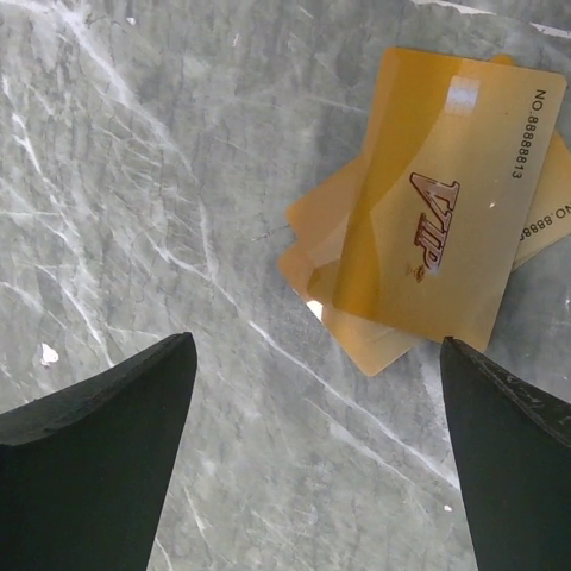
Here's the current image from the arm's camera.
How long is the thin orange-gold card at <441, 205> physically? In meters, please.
Probably 0.086 m.
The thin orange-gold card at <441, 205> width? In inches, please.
Maybe 2.0 in.
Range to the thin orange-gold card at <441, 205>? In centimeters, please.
It's 16.0 cm away.
